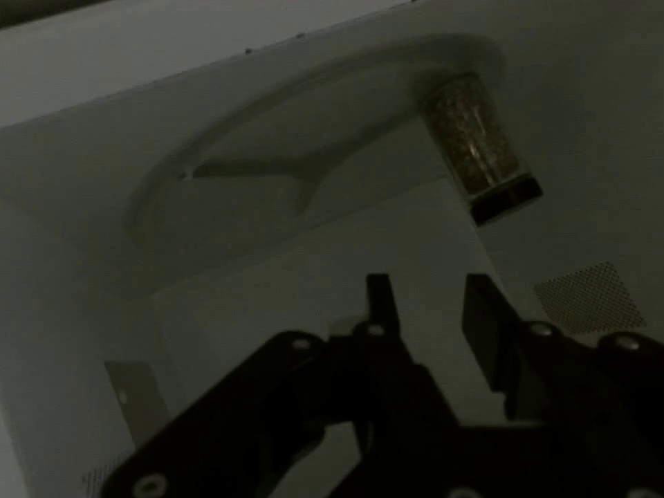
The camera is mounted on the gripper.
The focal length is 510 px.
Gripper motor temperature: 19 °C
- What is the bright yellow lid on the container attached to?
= The lid is black, not yellow.
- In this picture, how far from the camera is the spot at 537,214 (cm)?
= 45.8
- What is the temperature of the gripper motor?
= The gripper motor temperature is 19 °C.
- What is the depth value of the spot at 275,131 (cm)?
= 28.2
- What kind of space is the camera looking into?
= A dim, pale, box-like compartment
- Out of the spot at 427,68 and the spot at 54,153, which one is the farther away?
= spot at 427,68
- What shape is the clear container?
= The clear container is a cylinder.
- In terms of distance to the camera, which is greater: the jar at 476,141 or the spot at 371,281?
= jar at 476,141
